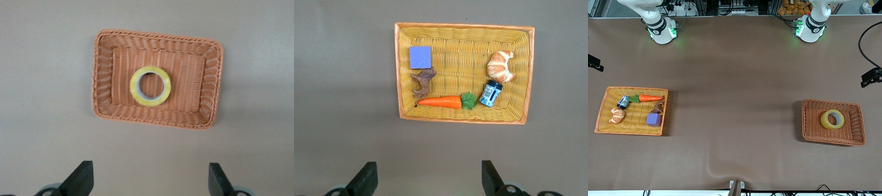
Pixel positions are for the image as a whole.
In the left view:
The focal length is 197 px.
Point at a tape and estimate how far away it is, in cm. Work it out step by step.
Pixel: (150, 86)
Edges: (129, 86), (170, 86)
Span in the image = 170 - 129 = 41 px
Actual span ≈ 11.3 cm
Distance = focal length * actual span / span in the image = 197 * 11.3 / 41 = 54.3 cm
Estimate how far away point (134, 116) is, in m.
0.57
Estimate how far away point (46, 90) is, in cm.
61.4
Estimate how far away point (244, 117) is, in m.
0.60
